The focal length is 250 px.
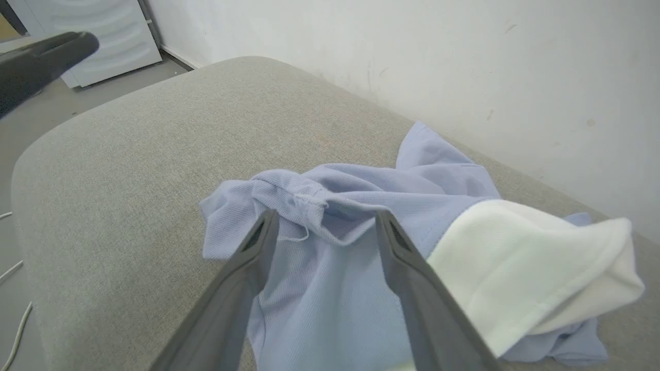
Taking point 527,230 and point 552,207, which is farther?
point 552,207

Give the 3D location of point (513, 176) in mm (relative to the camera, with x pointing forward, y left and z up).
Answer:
(322, -238, 11)

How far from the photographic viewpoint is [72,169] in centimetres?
31.5

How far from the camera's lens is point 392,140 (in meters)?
0.346

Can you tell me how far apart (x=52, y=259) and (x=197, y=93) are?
30.0cm

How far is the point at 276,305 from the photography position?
6.16 inches

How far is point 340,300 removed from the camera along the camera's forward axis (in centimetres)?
15.0

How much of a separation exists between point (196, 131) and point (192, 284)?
215mm

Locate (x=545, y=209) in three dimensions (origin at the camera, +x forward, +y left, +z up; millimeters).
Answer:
(275, -240, -27)

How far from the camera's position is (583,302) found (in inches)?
5.25

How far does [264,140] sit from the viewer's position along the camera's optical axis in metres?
0.327

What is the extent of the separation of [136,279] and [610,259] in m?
0.318

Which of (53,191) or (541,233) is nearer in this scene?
(541,233)

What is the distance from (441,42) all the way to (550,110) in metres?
0.199

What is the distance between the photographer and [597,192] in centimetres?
37.3

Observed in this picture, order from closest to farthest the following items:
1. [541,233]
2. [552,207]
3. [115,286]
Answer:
[541,233] → [115,286] → [552,207]

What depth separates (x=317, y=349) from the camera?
0.455 feet

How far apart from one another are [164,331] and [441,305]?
212 millimetres

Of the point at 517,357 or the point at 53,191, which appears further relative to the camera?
the point at 53,191

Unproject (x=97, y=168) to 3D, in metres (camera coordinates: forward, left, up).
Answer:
(0.311, 0.289, 0.021)

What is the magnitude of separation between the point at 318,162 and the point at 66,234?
0.276m

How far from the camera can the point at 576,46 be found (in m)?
0.306

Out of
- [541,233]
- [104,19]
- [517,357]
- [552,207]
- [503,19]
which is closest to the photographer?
[541,233]
